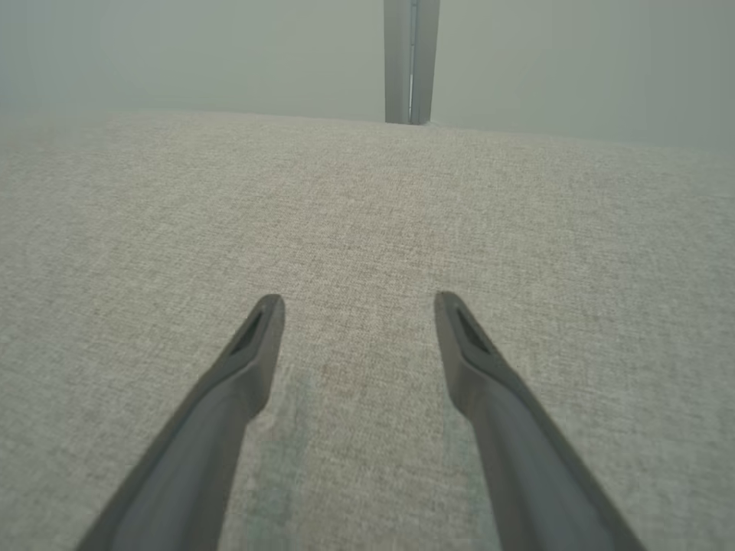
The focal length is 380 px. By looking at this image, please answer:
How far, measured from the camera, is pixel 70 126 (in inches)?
12.42

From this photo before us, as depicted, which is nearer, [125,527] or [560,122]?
[125,527]

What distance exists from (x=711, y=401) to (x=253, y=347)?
0.447 feet

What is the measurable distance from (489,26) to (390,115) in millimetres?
177

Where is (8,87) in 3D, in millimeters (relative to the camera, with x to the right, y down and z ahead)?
(-800, -421, 766)

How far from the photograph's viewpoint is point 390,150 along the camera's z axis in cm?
24.7

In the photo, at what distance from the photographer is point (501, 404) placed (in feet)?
0.24

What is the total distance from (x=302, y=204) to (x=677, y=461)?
0.17m

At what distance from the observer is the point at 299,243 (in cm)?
17.2

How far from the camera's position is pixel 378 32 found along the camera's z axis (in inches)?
20.49

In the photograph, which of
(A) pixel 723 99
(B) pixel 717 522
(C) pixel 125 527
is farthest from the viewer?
(A) pixel 723 99

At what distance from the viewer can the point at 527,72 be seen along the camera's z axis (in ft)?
1.69

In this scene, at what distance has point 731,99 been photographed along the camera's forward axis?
0.46 meters

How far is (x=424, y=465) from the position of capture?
0.10 m

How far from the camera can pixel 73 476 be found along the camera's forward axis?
103 millimetres

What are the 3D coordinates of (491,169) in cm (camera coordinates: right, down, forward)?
(7.2, -6.2, 22.4)

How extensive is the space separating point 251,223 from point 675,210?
0.21 m

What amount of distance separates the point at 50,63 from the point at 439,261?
37.01 inches

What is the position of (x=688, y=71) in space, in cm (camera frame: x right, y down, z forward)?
(39.0, -24.8, 46.0)

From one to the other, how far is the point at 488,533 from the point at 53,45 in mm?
981

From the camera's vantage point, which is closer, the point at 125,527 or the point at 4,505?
the point at 125,527

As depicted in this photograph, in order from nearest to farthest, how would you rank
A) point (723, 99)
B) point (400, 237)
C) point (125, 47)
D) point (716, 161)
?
point (400, 237) → point (716, 161) → point (723, 99) → point (125, 47)

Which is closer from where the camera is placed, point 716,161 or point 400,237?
point 400,237
